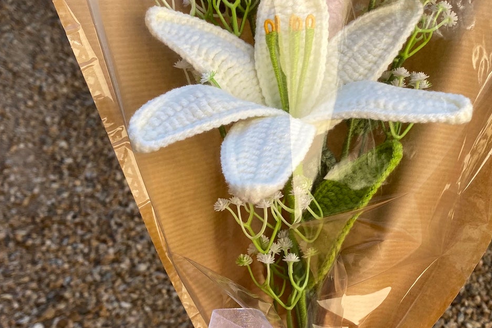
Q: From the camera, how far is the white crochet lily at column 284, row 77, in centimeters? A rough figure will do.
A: 49
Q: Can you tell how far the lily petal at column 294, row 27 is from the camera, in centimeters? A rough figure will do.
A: 48
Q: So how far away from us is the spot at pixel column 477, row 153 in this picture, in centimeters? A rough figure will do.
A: 53
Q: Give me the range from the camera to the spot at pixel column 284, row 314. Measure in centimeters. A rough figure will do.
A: 56
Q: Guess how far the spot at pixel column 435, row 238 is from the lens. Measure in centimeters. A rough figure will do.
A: 54
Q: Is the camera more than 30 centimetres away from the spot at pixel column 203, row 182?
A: Yep
